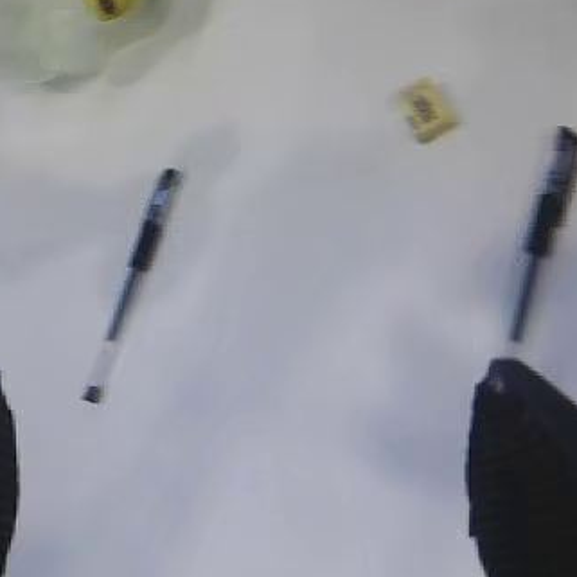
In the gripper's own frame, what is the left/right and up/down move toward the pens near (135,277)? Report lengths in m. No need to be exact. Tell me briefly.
Shift 0.06 metres left and 0.19 metres down.

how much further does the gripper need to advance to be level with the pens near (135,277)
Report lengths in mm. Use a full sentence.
The fingertips would come level with the pens near (135,277) after a forward move of 377 millimetres.

